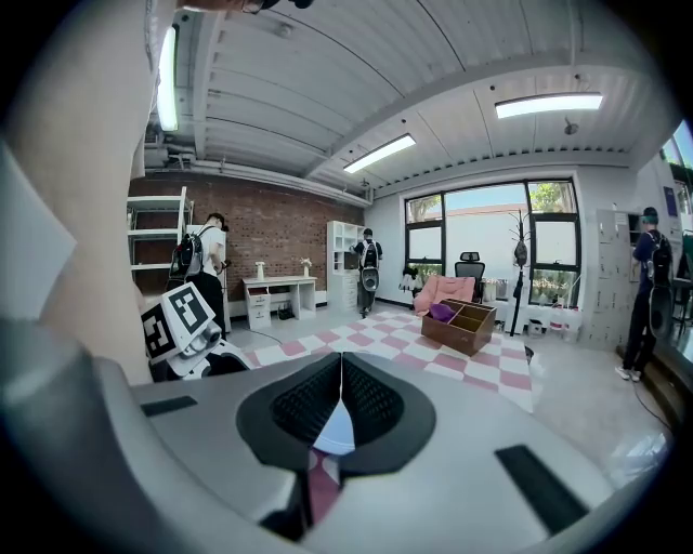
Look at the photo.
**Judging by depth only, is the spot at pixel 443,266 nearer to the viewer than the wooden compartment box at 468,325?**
No

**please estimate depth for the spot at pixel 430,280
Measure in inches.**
86.2

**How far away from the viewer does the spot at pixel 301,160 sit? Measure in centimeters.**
261.4

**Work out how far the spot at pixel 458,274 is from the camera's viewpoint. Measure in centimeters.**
250.1

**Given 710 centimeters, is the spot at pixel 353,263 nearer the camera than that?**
Yes

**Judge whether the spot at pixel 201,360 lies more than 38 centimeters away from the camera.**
No

